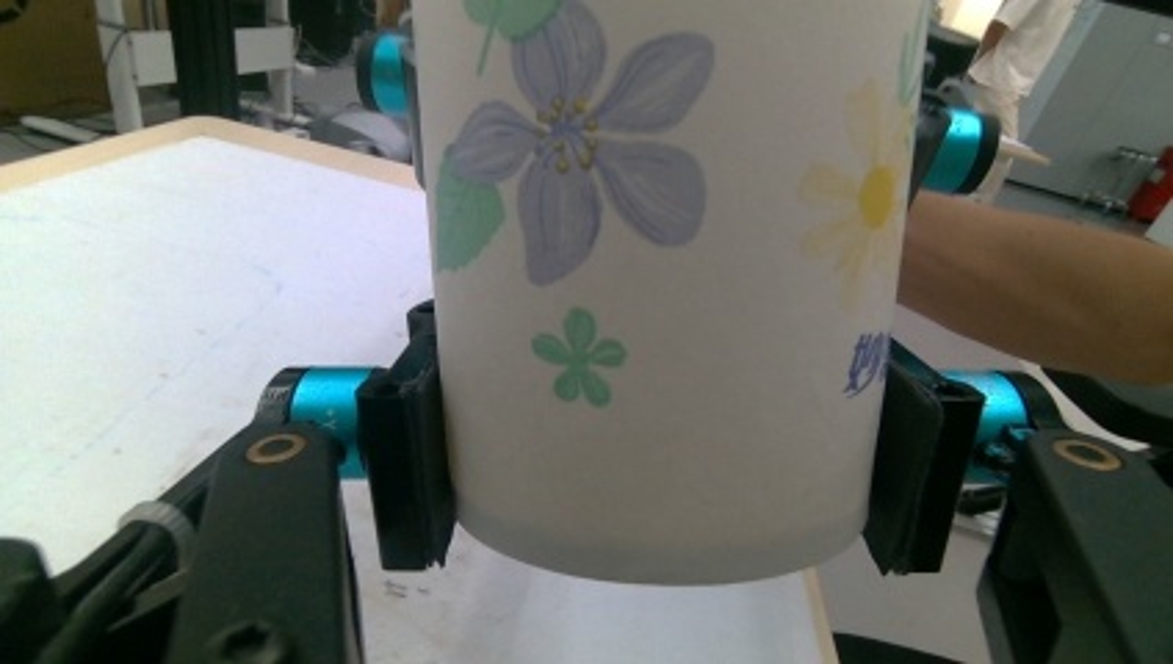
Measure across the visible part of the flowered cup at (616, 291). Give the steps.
Physical span ≈ 5.7 cm
Endpoints: (438, 291), (892, 291)
Apparent span = 892 - 438 = 454 px
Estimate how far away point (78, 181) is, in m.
0.418
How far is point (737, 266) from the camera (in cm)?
6.5
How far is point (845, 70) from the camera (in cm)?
6.2
